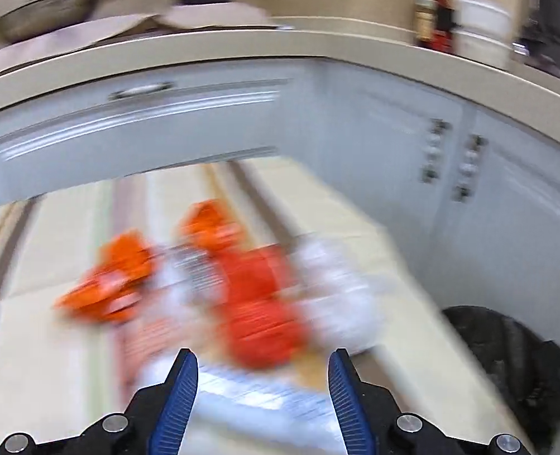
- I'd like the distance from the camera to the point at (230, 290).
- Somewhere near 20.1 centimeters.
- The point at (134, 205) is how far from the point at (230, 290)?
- Straight line: 22.1 centimeters.
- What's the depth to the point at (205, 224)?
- About 27.6 centimeters from the camera.
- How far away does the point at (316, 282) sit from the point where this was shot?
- Around 21.7 centimeters.
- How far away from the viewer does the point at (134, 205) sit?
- The camera is 36.5 centimeters from the point at (134, 205).
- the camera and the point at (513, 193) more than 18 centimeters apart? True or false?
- True
